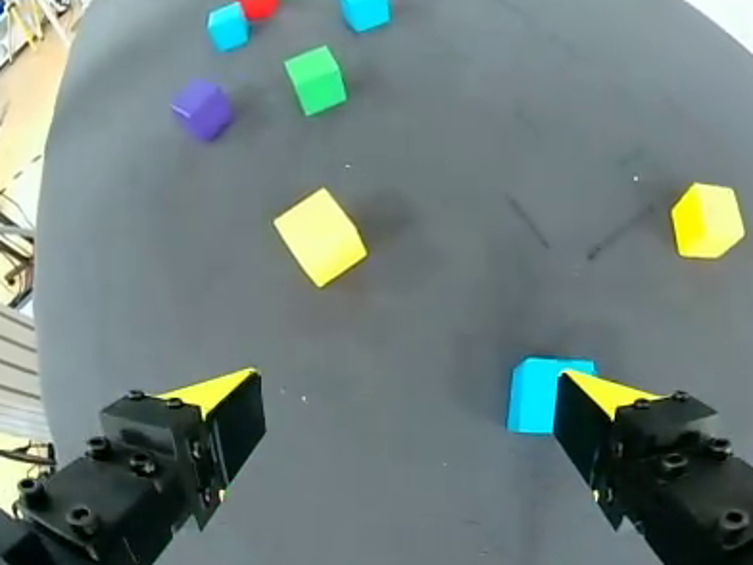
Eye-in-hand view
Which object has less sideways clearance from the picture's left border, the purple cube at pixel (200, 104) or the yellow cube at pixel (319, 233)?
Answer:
The purple cube
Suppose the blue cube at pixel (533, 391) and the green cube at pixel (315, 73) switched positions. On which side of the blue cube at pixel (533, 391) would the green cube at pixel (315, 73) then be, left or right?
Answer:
Right
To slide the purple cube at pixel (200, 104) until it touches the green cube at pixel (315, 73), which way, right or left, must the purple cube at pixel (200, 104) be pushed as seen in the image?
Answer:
Right
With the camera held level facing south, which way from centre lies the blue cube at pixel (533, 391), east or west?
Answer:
West
